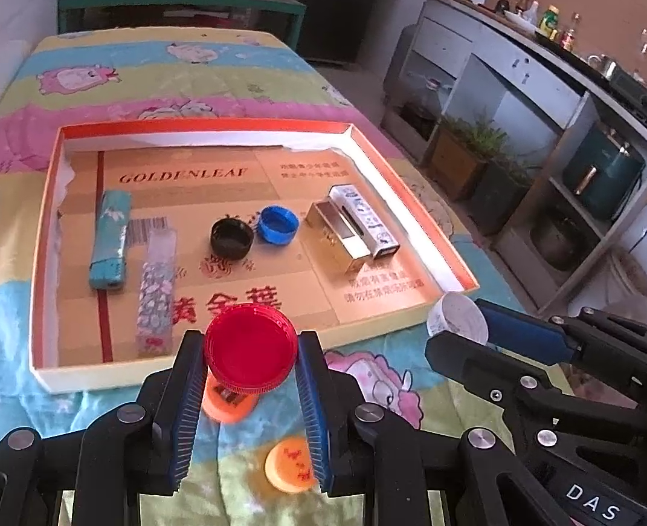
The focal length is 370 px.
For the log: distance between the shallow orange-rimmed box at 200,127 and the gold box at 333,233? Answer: 16.2 cm.
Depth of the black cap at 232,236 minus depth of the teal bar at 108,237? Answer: 4.8 cm.
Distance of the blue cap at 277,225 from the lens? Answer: 28.7 cm.
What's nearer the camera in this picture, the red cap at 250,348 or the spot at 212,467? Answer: The red cap at 250,348.
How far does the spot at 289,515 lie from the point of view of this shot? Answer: 16.2 cm.
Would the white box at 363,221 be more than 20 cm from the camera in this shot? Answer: Yes.
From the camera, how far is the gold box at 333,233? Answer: 28.4 cm.
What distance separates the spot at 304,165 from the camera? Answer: 36.4 cm.
